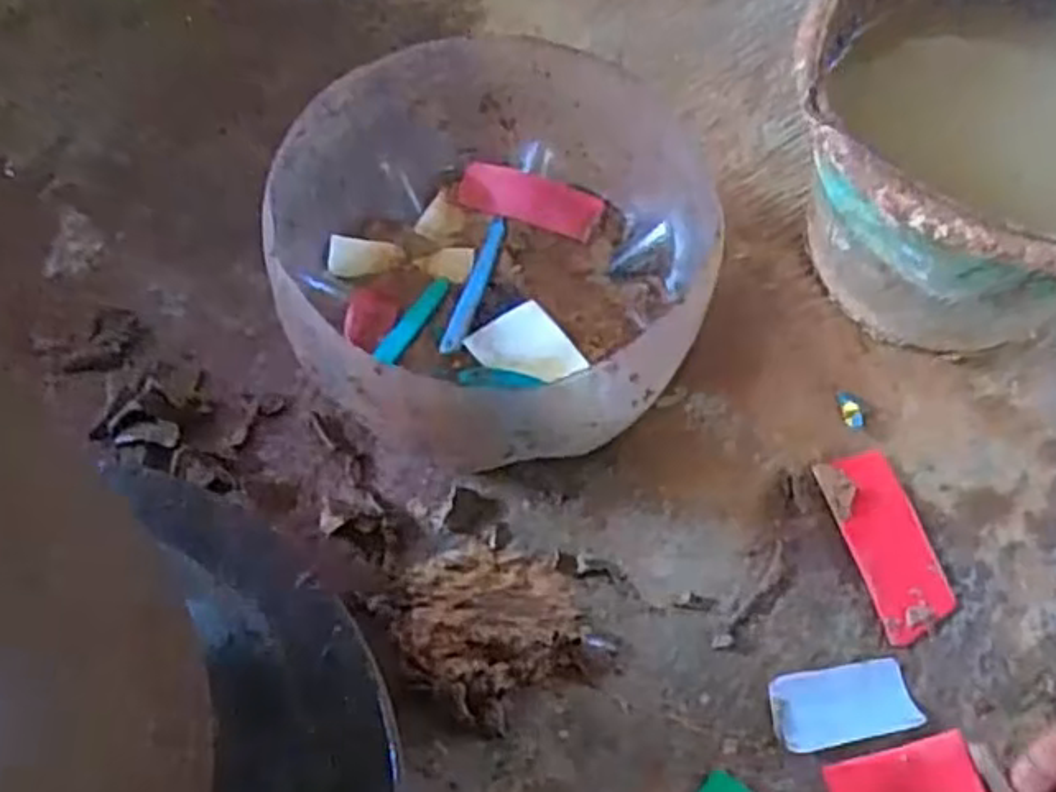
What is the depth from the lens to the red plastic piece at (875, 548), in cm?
56.0
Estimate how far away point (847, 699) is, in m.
0.510
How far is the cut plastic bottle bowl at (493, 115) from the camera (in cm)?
56.6
